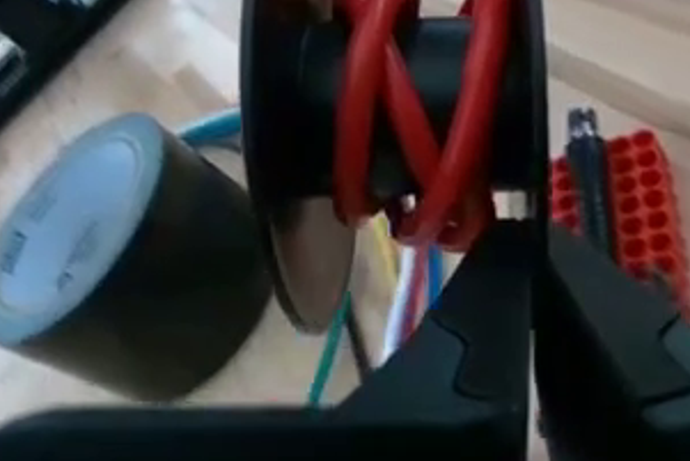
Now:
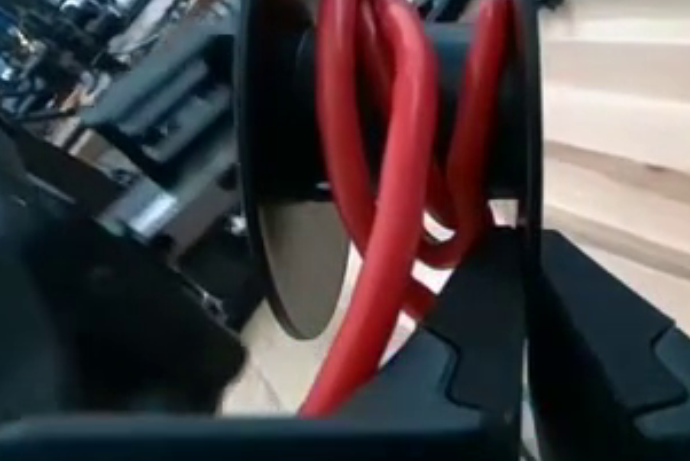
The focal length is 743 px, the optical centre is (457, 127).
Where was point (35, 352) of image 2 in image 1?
moved
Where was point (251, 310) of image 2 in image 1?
[59, 68]
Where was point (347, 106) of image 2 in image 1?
moved
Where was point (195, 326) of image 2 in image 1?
moved
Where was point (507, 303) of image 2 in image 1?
on the gripper
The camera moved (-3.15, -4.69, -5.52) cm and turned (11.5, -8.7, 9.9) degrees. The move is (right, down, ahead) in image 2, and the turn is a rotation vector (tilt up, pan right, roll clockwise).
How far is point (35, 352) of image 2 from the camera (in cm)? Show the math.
In image 1: it moved, so can't triangulate
Depth by eye ≈ 13.2 cm
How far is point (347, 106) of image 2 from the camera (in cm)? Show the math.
In image 1: it moved, so can't triangulate
Depth by eye ≈ 10.3 cm
